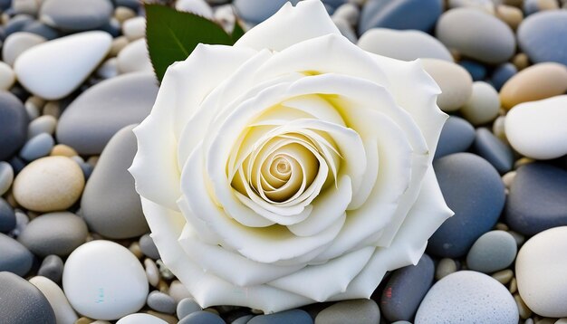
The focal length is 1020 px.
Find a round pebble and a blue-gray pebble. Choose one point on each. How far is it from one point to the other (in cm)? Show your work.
Round pebble: pixel (104, 281), depth ~ 33.9 cm
Blue-gray pebble: pixel (466, 202), depth ~ 35.0 cm
Gap in the image plane ~ 12.5 cm
Depth gap = 35.0 - 33.9 = 1.1 cm
Total distance = sqrt(gap in the image plane**2 + depth gap**2) = sqrt(12.5**2 + 1.1**2) = 12.5 cm
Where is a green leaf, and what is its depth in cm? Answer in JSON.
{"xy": [177, 35], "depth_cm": 34.4}
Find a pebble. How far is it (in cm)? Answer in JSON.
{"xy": [114, 191], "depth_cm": 36.0}
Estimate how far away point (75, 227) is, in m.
0.36
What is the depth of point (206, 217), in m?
0.29
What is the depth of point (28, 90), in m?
0.41
